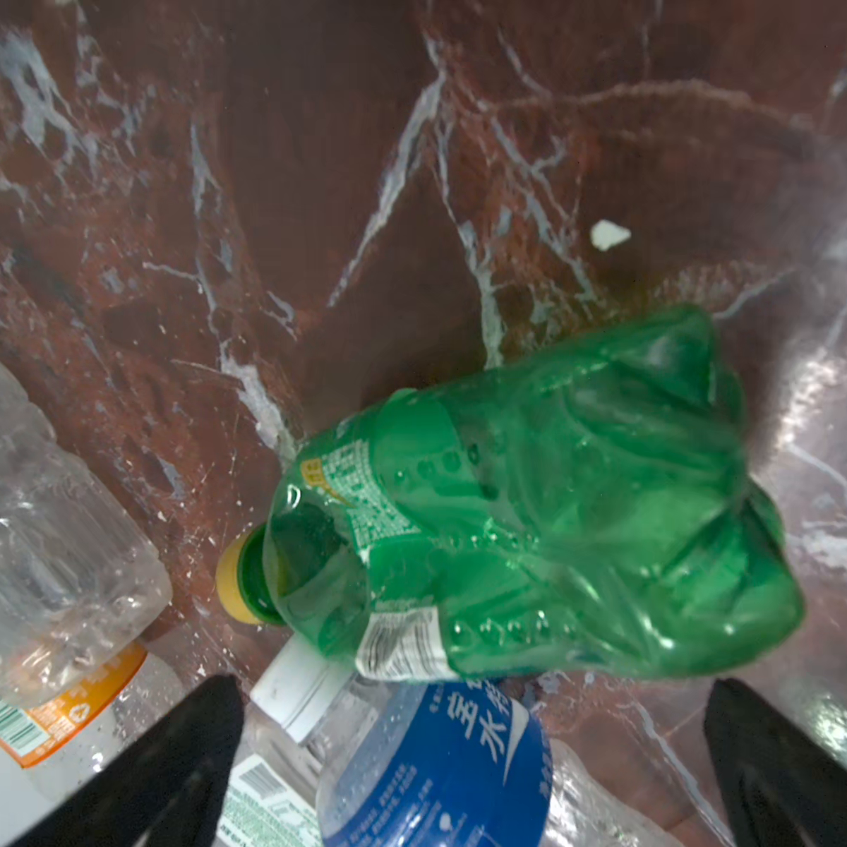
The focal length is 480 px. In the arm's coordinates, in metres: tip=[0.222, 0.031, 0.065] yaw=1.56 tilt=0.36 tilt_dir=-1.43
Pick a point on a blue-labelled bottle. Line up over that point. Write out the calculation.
Blue-labelled bottle: pixel (437, 770)
Where the gripper would land: (475, 660)
Offset right in the image ≈ -0.011 m
Offset up in the image ≈ -0.053 m
Image right, in the arm's axes = (cos(yaw), sin(yaw)) = (cos(1.56), sin(1.56)) = (0.011, 1.000)
Image up, in the arm's axes = (-sin(yaw), cos(yaw)) = (-1.000, 0.011)
Move = offset right * image right + offset up * image up = -0.011 * (0.011, 1.000) + (-0.053) * (-1.000, 0.011) = (0.053, -0.012) m
New position = tip + move = (0.222, 0.031) + (0.053, -0.012) = (0.275, 0.019) m
Length of the move = sqrt(0.053^2 + (-0.012)^2) = 0.054 m
Lined up already (within 0.02 m)? 0.054 >= 0.02, so no
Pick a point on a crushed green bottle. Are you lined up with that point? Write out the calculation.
Crushed green bottle: pixel (539, 514)
Where the gripper would land: (475, 660)
Offset right in the image ≈ 0.010 m
Offset up in the image ≈ 0.035 m
Image right, in the arm's axes = (cos(yaw), sin(yaw)) = (cos(1.56), sin(1.56)) = (0.011, 1.000)
Image up, in the arm's axes = (-sin(yaw), cos(yaw)) = (-1.000, 0.011)
Move = offset right * image right + offset up * image up = 0.010 * (0.011, 1.000) + 0.035 * (-1.000, 0.011) = (-0.035, 0.010) m
New position = tip + move = (0.222, 0.031) + (-0.035, 0.010) = (0.187, 0.041) m
Length of the move = sqrt((-0.035)^2 + 0.010^2) = 0.036 m
Lined up (within 0.02 m)? 0.036 >= 0.02, so no
